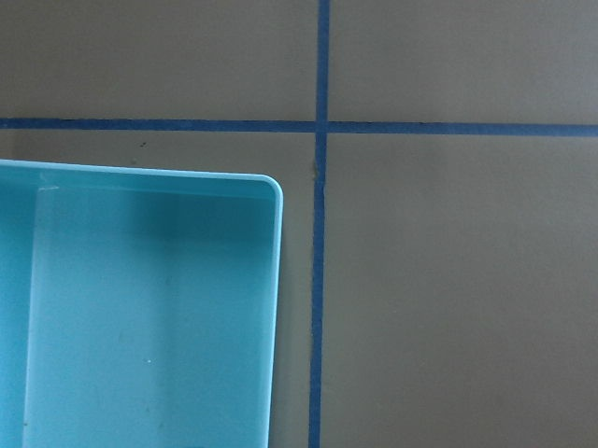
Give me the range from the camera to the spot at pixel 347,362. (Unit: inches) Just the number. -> 15.2
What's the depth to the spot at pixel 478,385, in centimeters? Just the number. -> 38.0
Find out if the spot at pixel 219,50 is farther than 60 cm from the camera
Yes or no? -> No
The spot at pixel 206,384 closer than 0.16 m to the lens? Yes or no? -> No
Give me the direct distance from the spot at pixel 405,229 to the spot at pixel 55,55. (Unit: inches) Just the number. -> 14.1
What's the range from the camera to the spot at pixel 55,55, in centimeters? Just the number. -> 39.9
